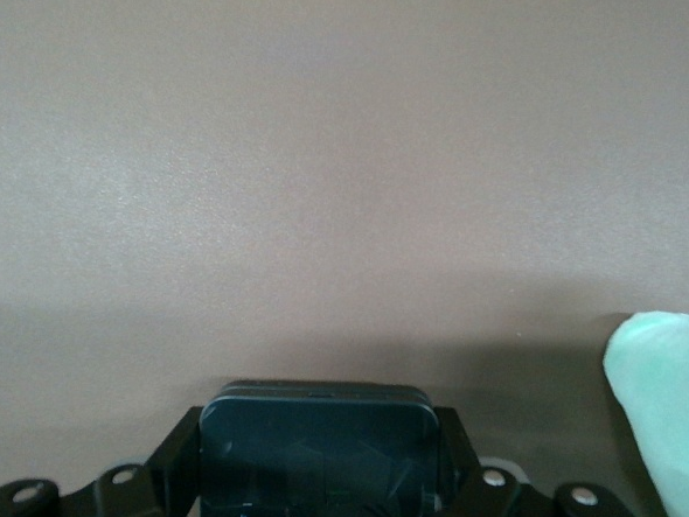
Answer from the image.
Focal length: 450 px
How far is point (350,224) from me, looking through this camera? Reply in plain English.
It's 6.5 inches away.
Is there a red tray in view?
No, there is no red tray in view.
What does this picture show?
A black gripper with a dark glossy panel in the middle sits at the bottom edge in front of a plain greyish-beige surface, with a soft-looking mint green item at the right.
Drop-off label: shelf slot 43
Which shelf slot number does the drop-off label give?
The label gives shelf slot 43.
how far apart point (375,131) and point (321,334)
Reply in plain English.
roughly 3.0 inches
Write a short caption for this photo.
Gripper above a plain surface
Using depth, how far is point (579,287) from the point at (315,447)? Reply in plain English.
Estimated: 4.4 inches.
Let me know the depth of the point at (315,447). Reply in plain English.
It's 5.4 inches away.
